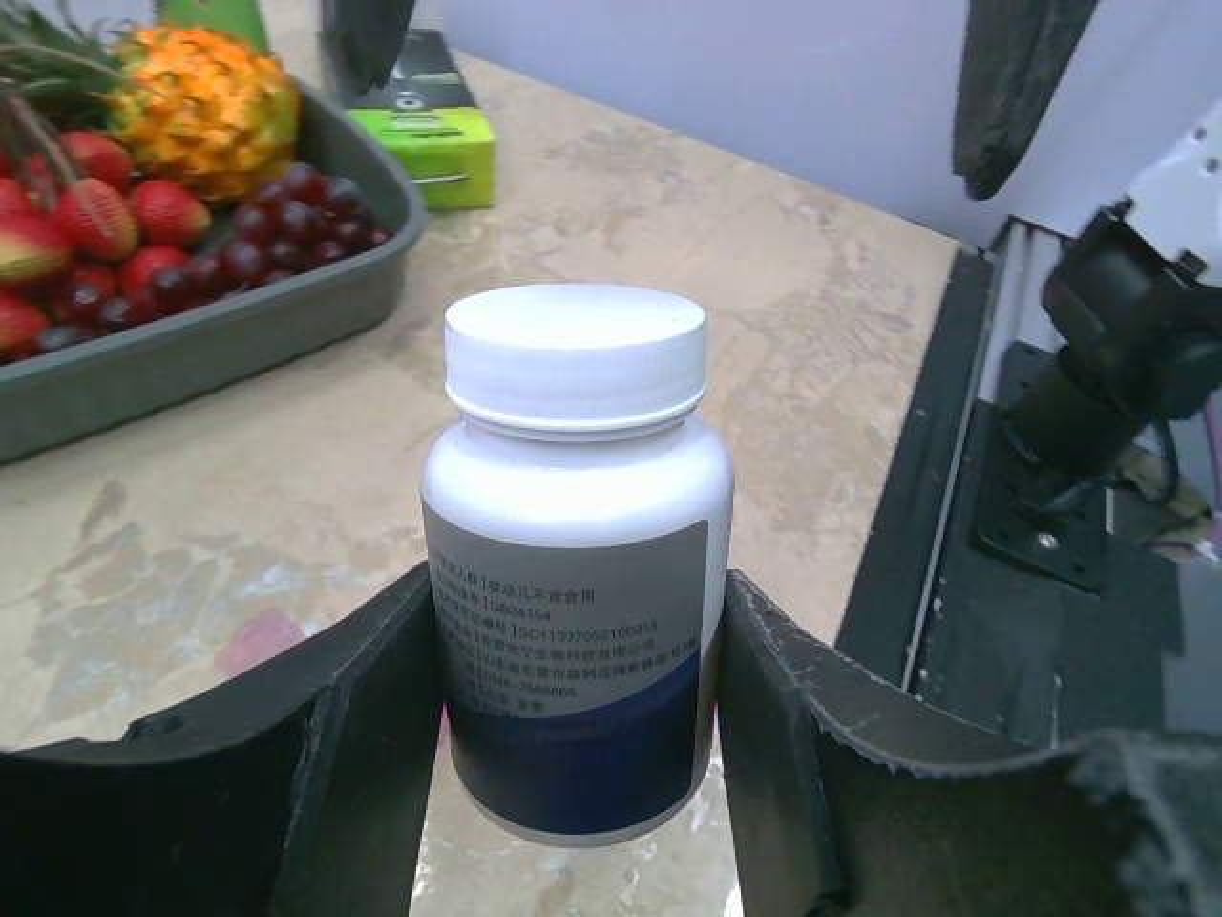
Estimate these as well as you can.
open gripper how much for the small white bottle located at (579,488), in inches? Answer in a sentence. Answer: In reality, the small white bottle located at (579,488) is 1.8 inches wide.
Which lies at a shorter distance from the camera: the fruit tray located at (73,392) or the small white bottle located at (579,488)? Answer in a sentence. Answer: Of the fruit tray located at (73,392) and the small white bottle located at (579,488), the one in front from the camera's view is the small white bottle.
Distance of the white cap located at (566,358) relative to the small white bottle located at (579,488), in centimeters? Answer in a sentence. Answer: Between the small white bottle located at (579,488) and the white cap located at (566,358), the distance is 1.7 centimeters.
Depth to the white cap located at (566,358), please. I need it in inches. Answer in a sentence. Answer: Along the camera's viewing axis, the white cap located at (566,358) is 3.7 inches out.
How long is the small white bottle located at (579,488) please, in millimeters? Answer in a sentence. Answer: The real-world length of the small white bottle located at (579,488) comes to approximately 93 millimeters.
